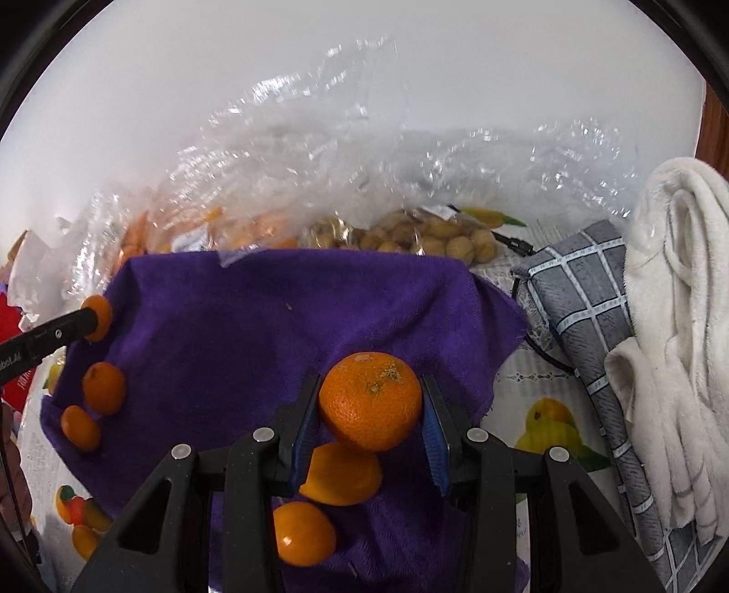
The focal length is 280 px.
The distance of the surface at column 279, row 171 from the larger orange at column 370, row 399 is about twenty-one centimetres.
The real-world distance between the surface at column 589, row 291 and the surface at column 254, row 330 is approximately twenty-three centimetres.
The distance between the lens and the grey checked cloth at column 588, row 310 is fourteen centimetres.
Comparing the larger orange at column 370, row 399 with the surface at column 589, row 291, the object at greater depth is the surface at column 589, row 291.
